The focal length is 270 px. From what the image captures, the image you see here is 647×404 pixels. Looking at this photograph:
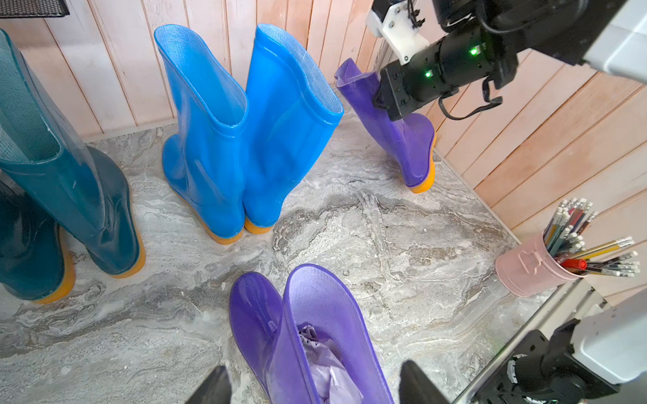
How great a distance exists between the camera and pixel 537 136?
2.051 feet

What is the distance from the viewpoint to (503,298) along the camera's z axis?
1.792 feet

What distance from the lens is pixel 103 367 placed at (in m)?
0.334

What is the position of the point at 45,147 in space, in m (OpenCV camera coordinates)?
(-0.216, -0.039, 0.205)

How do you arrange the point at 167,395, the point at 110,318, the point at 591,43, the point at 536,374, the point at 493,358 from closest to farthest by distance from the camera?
the point at 591,43 < the point at 167,395 < the point at 110,318 < the point at 536,374 < the point at 493,358

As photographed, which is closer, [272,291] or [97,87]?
[272,291]

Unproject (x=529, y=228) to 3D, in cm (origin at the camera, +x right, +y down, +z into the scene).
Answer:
(51.8, 6.5, 69.4)

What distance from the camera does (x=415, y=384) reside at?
7.8cm

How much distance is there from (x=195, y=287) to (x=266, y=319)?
141mm

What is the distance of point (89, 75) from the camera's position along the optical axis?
1.539 feet

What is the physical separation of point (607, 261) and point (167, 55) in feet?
2.222

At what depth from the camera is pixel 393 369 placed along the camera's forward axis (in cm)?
42.3

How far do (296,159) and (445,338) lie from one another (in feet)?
1.293

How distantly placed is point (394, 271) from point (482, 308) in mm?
185

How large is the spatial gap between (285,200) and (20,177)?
0.380m

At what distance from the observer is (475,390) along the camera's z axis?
17.08 inches

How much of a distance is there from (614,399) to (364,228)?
0.526 metres

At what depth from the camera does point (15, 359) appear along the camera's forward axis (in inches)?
12.51

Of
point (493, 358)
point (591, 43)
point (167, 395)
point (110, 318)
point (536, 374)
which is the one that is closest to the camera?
point (591, 43)

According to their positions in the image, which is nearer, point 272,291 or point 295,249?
point 272,291

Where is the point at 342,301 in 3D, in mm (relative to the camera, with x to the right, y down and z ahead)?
(14, 72, 202)

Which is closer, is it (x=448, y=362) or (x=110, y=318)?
(x=110, y=318)

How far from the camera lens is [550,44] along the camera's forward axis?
0.827ft
